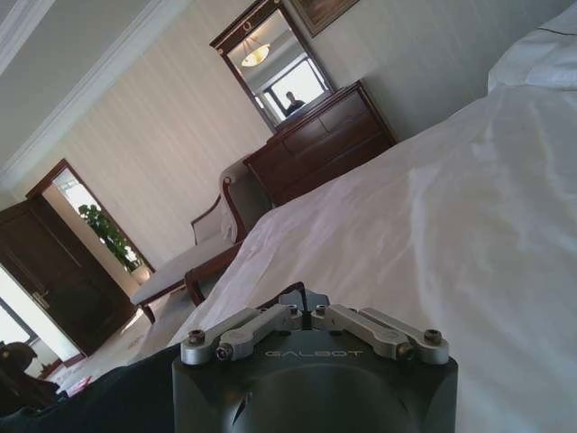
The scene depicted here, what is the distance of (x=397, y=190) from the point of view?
0.83 m

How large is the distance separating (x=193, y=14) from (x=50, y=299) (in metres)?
3.51

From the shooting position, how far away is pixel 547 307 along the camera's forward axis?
0.33m

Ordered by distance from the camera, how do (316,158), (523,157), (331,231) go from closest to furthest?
1. (523,157)
2. (331,231)
3. (316,158)

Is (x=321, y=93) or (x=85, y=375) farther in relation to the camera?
(x=85, y=375)

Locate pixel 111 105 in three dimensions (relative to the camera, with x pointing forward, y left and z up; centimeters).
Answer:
(365.9, 181.0, 119.3)

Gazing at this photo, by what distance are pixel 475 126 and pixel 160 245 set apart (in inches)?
154.95

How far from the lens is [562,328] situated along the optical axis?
0.31 m

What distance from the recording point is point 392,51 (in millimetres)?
2827

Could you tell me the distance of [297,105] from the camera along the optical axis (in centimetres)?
315.9

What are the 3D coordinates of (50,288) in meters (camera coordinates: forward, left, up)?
(4.154, 2.775, -0.819)

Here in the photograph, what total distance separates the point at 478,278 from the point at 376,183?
57.7 cm

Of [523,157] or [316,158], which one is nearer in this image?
[523,157]

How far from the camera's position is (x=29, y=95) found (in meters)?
3.15

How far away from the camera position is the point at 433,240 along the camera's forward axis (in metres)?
0.53

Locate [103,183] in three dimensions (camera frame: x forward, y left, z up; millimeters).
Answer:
(4084, 2111, 416)

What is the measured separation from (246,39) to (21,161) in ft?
10.08

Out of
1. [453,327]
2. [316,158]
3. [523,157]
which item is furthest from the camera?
[316,158]

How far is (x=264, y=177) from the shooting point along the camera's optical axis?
9.989 ft

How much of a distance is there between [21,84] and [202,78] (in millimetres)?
1495

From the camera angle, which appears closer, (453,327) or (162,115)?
(453,327)

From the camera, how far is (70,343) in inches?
163.71

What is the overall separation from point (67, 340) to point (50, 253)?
1078 millimetres
